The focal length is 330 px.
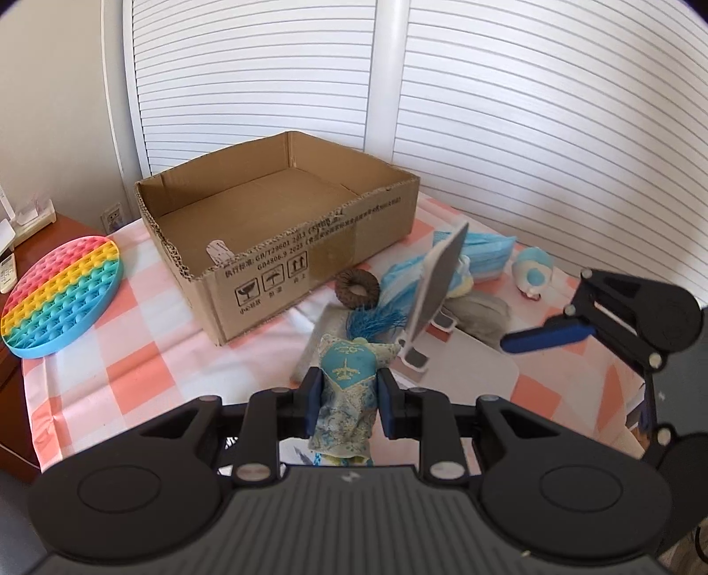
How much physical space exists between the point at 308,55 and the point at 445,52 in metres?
0.251

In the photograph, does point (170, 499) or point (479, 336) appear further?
point (479, 336)

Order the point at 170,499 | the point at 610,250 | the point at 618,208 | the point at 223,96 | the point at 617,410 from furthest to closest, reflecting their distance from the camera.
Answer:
the point at 223,96, the point at 610,250, the point at 618,208, the point at 617,410, the point at 170,499

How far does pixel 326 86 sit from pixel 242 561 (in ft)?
2.074

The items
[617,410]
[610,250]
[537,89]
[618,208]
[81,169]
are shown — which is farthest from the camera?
[81,169]

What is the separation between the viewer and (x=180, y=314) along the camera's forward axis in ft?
0.926

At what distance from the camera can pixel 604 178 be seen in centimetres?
38.0

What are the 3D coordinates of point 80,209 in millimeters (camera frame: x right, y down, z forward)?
(-776, -250, 688)

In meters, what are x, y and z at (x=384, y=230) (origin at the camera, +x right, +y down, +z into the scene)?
(0.035, -0.068, 0.333)

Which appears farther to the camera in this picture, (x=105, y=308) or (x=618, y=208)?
(x=618, y=208)

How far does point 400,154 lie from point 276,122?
272 mm

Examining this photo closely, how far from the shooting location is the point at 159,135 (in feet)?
2.365

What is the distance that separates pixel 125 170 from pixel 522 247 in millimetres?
1048

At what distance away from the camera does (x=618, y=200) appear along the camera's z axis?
1.262 ft

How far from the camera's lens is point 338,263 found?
310mm

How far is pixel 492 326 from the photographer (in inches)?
10.54

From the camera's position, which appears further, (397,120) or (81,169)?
(81,169)

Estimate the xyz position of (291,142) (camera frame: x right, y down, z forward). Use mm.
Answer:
(-91, -239, 467)

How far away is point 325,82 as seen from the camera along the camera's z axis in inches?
19.79

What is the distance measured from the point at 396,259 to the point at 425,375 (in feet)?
0.484

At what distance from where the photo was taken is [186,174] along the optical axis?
378mm

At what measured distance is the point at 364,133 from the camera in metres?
0.512

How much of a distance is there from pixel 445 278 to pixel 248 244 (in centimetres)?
20.8
